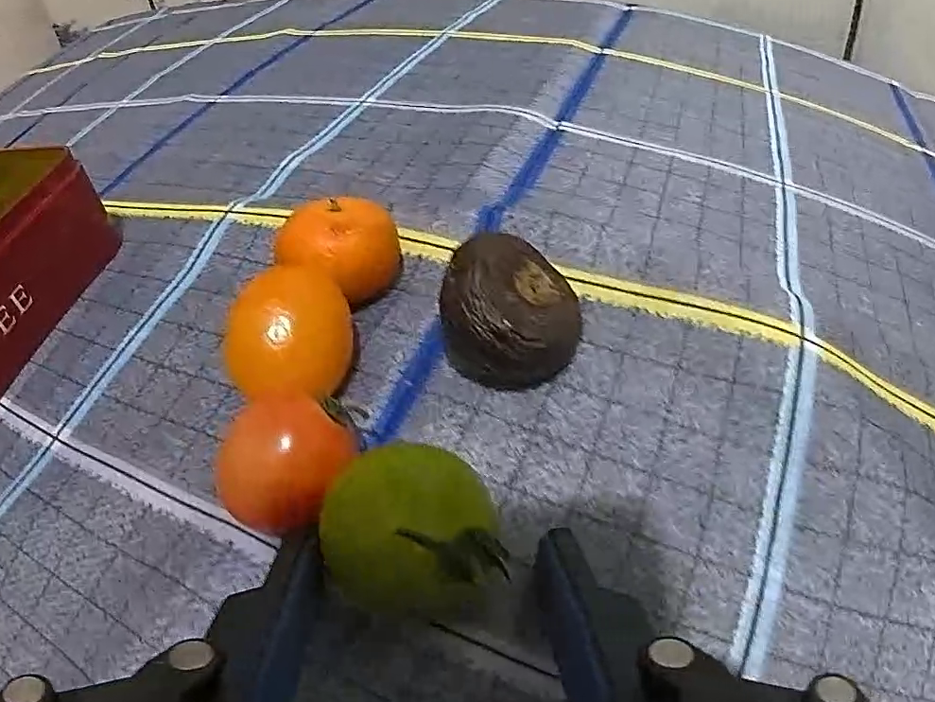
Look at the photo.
**To pick up the dark wrinkled fruit near (512, 321), how wide is it across, in cm?**
Approx. 4 centimeters.

**Where along the depth axis is the red tomato near (286, 449), counting from the camera, in cm?**
Approx. 12 centimeters.

